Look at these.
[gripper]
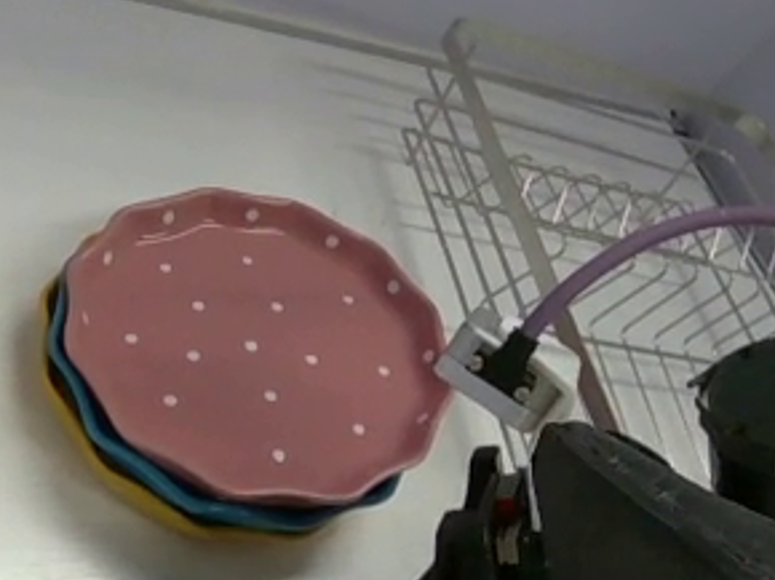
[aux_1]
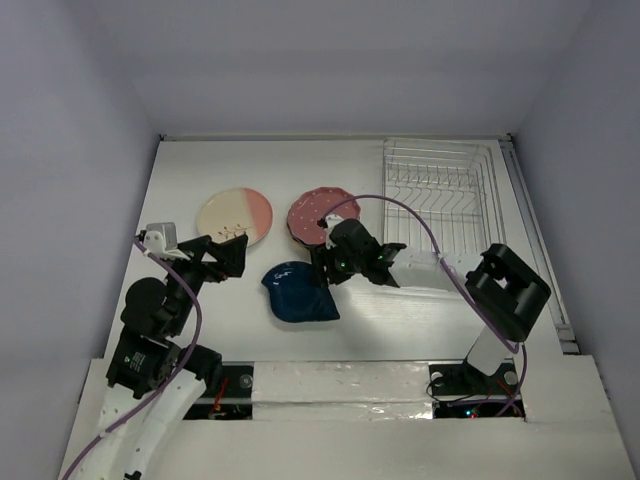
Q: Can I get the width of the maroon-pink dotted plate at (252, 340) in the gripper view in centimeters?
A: 19.4 cm
